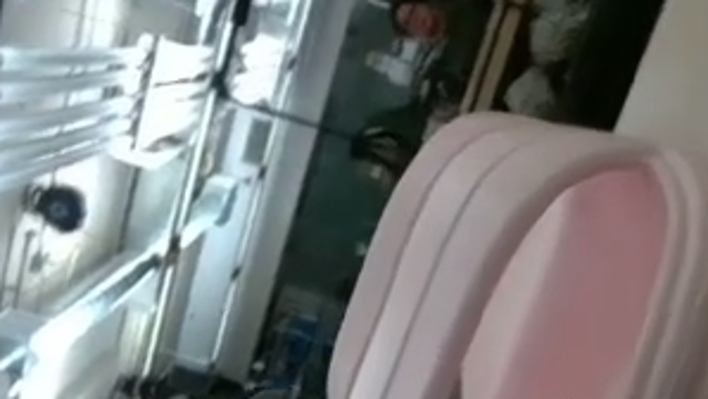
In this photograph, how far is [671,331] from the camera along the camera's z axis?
0.079 m

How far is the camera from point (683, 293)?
0.264 ft

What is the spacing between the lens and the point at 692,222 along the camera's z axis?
0.087 metres

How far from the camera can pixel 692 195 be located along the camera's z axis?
0.090 m

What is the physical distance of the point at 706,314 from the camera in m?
0.079
